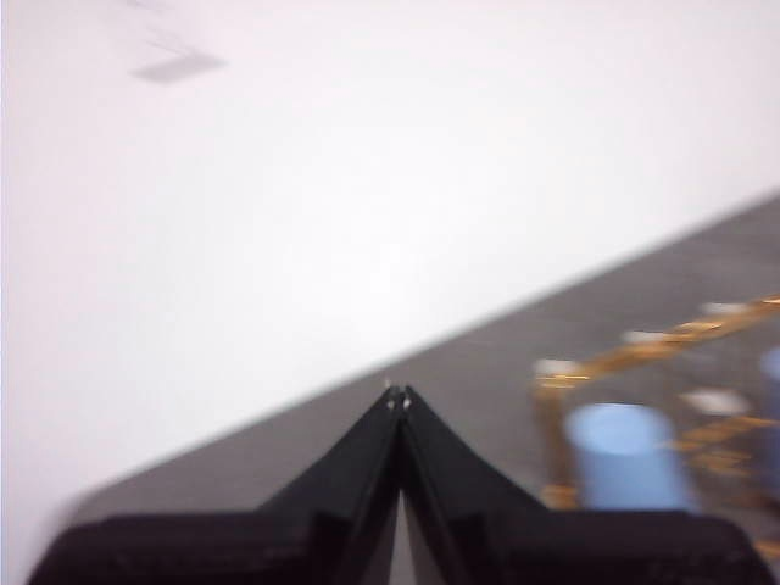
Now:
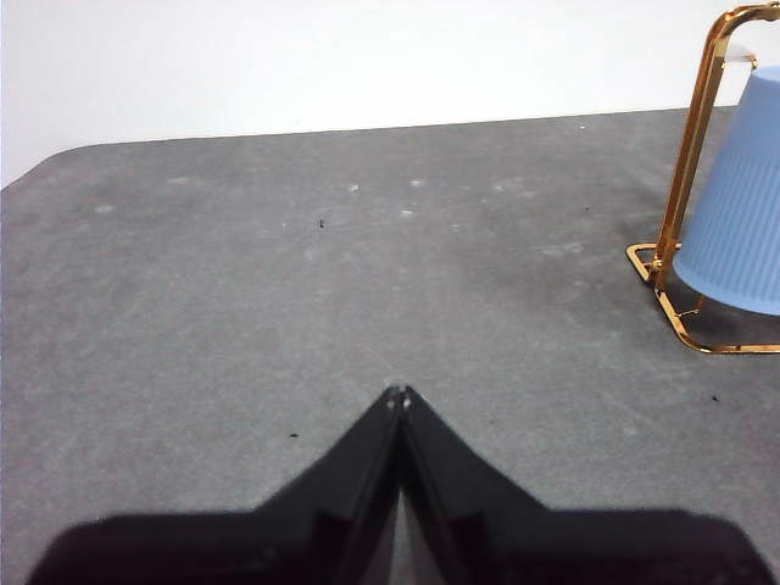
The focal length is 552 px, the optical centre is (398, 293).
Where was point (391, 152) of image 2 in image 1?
[326, 421]
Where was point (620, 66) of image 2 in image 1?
[477, 282]
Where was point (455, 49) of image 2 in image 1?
[348, 317]
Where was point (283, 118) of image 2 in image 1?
[225, 415]
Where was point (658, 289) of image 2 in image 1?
hidden
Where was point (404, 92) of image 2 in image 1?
[318, 359]
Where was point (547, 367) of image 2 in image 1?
out of view
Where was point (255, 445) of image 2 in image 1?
out of view
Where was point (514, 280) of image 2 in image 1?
hidden
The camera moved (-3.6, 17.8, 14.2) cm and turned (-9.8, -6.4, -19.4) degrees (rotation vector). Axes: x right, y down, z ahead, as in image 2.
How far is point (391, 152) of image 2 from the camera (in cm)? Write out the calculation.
Same point in image 1: (326, 421)
Lens distortion: small
Corrected for the turn = (326, 421) rotated by (9.8, 6.4, 19.4) degrees = (366, 305)
Disparity in y = 305 − 152 = 153 px
Pixels from centre = 305 − 293 = 12 px
Depth = (focal length × move down − pixels from centre × move ahead) ÷ disparity = (552 × 17.8 − 12 × 14.2) ÷ 153 = (9825.6 − 170.4) ÷ 153 = 9655.2 ÷ 153 = 63.1 cm
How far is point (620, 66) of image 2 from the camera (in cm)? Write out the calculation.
Same point in image 1: (477, 282)
Lens distortion: small
Corrected for the turn = (477, 282) rotated by (9.8, 6.4, 19.4) degrees = (557, 225)
Disparity in y = 225 − 66 = 159 px
Pixels from centre = 225 − 293 = -68 px
Depth = (focal length × move down − pixels from centre × move ahead) ÷ disparity = (552 × 17.8 − (-68) × 14.2) ÷ 159 = (9825.6 − (-965.6)) ÷ 159 = 10791.2 ÷ 159 = 67.9 cm
